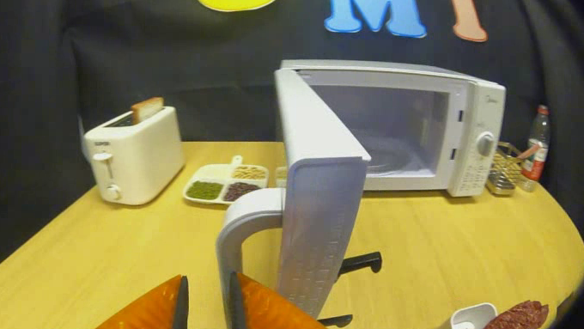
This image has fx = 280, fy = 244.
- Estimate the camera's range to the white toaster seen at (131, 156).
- ~41.2 centimeters
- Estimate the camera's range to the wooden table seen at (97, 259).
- ~31.3 centimeters
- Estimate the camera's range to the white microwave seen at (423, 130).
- ~51.3 centimeters
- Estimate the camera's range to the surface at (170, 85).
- ~75.7 centimeters
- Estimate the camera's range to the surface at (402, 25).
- ~71.9 centimeters
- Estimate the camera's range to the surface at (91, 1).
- ~58.2 centimeters
